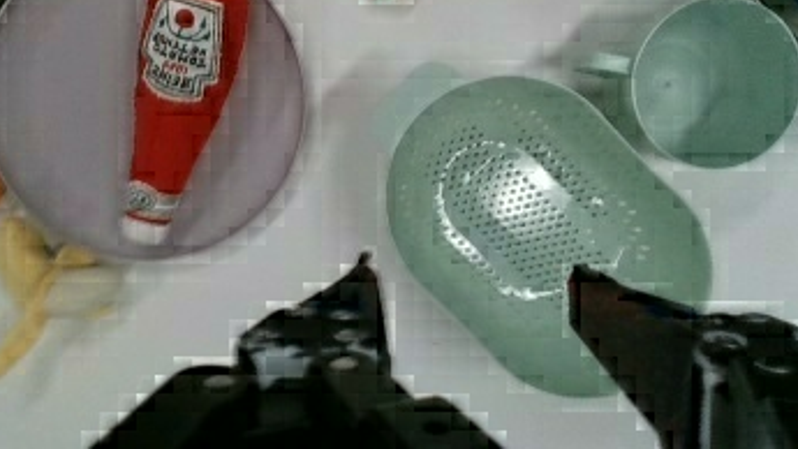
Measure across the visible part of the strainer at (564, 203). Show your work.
Actual size ≈ 17.4 cm
Endpoints: (455, 313), (625, 143)
Apparent size = sqrt((625 - 455)^2 + (313 - 143)^2) = 240 px
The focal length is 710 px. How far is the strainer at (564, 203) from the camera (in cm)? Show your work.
Distance = focal length * actual size / apparent size = 710 * 17.4 / 240 = 51.5 cm
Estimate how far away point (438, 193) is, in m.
0.536
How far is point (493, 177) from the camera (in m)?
0.537
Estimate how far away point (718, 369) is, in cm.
11.8
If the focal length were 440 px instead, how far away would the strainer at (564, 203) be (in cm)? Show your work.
Distance = focal length * actual size / apparent size = 440 * 17.4 / 240 = 31.9 cm
